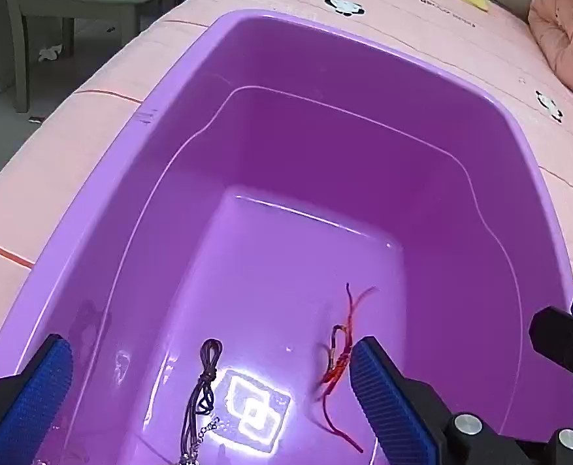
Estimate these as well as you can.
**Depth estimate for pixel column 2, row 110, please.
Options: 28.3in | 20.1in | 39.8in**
39.8in

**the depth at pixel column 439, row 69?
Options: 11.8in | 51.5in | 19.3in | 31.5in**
11.8in

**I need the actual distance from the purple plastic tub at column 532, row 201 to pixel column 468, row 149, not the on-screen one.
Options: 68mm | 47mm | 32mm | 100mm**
100mm

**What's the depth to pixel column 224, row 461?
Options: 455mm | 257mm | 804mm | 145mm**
257mm

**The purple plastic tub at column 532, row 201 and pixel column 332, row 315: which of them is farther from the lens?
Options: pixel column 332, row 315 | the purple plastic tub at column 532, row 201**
pixel column 332, row 315

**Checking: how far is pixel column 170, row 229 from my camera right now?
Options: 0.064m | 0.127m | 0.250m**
0.250m

